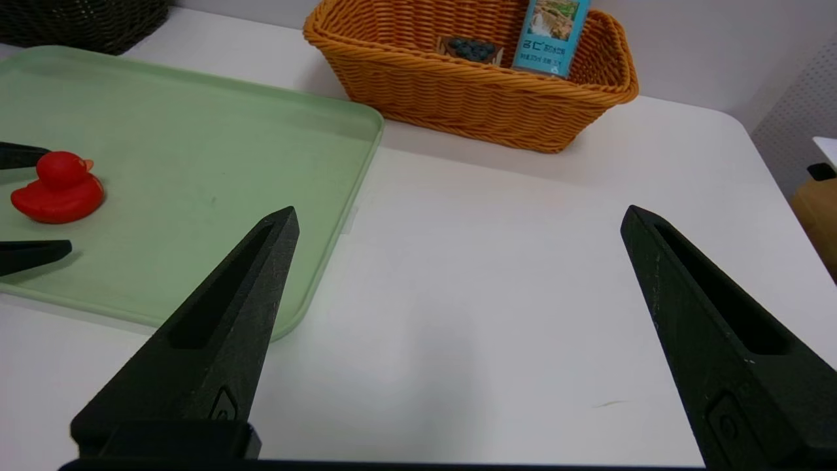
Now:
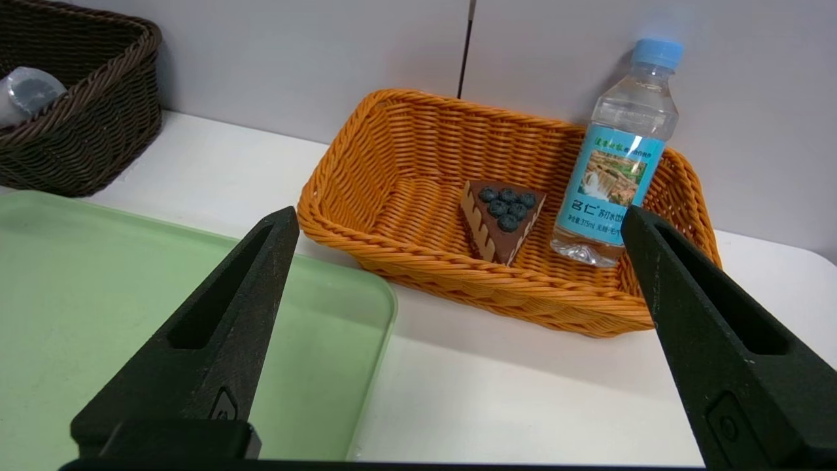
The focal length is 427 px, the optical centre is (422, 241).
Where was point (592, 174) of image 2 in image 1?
[538, 15]
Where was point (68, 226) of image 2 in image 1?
[95, 74]
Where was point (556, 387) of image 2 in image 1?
[512, 180]
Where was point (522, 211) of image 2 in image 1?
[483, 52]
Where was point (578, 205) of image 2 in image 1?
[527, 44]
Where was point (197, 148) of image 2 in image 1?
[201, 31]
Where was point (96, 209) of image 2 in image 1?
[119, 61]
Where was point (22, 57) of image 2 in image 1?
out of view
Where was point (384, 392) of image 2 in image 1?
[375, 178]
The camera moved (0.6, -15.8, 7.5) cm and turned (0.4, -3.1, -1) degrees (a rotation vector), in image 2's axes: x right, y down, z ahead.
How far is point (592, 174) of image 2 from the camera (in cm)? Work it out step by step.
In image 1: (538, 15)
Lens distortion: small
Corrected for the turn = (538, 15) rotated by (-0.4, 3.1, 1) degrees = (567, 17)
Shift in y = 17 - 174 = -157 px
Pixels from centre = 17 - 241 = -224 px
Depth = (focal length * move down - pixels from centre * move ahead) / shift = (427 * (-15.8) - (-224) * 7.5) / (-157) = (-6746.6 - (-1680)) / (-157) = -5066.6 / (-157) = 32.3 cm
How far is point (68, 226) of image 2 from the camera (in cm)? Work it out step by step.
In image 1: (95, 74)
Lens distortion: small
Corrected for the turn = (95, 74) rotated by (-0.4, 3.1, 1) degrees = (134, 78)
Shift in y = 78 - 226 = -148 px
Pixels from centre = 78 - 241 = -163 px
Depth = (focal length * move down - pixels from centre * move ahead) / shift = (427 * (-15.8) - (-163) * 7.5) / (-148) = (-6746.6 - (-1222.5)) / (-148) = -5524.1 / (-148) = 37.3 cm
